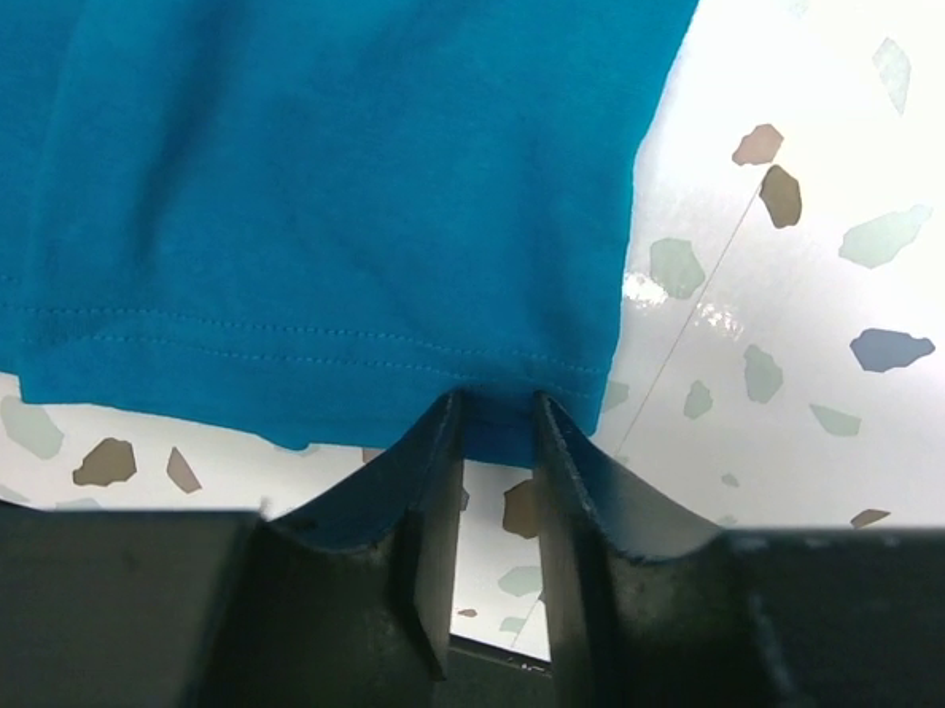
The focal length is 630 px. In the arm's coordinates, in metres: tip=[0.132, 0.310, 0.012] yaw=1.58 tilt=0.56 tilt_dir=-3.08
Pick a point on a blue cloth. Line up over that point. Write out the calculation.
Blue cloth: pixel (311, 183)
Where the gripper would land: (496, 411)
Gap right in the image ≈ -0.040 m
Gap up in the image ≈ 0.053 m
Image right, in the arm's axes = (cos(yaw), sin(yaw)) = (cos(1.58), sin(1.58)) = (-0.009, 1.000)
Image up, in the arm's axes = (-sin(yaw), cos(yaw)) = (-1.000, -0.009)
Move = gap right × image right + gap up × image up = -0.040 × (-0.009, 1.000) + 0.053 × (-1.000, -0.009) = (-0.053, -0.040) m
New position = tip + move = (0.132, 0.310) + (-0.053, -0.040) = (0.079, 0.270) m
Length of the move = √((-0.053)² + (-0.040)²) = 0.066 m
Lined up before the move (within 0.02 m)? 0.066 ≥ 0.02, so no
